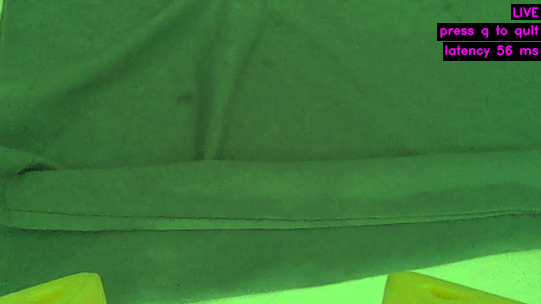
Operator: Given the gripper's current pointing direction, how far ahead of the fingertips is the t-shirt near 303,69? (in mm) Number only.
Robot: 224
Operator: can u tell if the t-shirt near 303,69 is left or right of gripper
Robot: right
